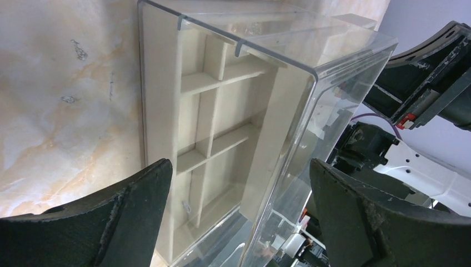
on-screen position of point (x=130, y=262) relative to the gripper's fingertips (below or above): below
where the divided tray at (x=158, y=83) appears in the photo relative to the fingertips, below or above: above
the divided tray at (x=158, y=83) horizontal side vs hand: left
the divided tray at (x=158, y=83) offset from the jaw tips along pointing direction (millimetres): 29
